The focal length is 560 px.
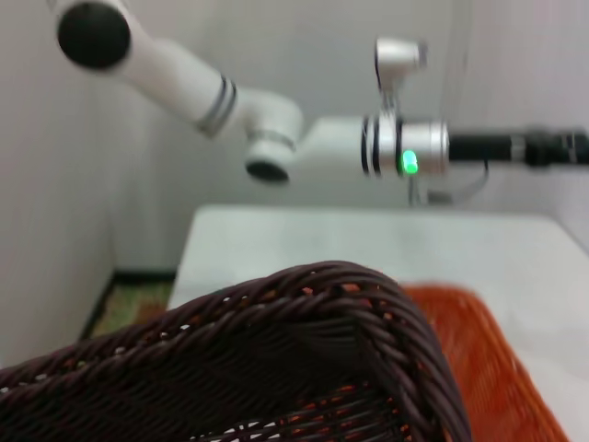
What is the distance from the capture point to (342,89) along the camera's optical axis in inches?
47.70

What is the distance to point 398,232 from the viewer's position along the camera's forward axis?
880 millimetres

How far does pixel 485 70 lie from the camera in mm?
1048

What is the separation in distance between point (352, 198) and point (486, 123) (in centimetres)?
31.4

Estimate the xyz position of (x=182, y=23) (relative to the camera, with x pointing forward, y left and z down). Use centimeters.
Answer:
(115.4, 24.3, -40.9)

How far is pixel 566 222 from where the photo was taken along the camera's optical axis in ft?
3.119

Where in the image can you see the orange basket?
(479, 350)

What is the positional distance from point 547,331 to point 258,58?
800 mm

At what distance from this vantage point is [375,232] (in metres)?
0.875

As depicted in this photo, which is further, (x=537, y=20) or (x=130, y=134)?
(x=130, y=134)

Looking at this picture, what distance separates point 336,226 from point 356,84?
17.54 inches

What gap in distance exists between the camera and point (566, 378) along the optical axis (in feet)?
1.957

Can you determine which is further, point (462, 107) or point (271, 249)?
point (462, 107)

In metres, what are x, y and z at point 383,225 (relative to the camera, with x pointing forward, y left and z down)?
(0.900, -0.134, 0.005)

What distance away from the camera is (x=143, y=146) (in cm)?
143.4

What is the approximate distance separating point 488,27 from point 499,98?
12.9 cm

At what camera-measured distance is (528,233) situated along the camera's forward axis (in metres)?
0.901

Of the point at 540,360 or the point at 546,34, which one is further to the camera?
the point at 546,34
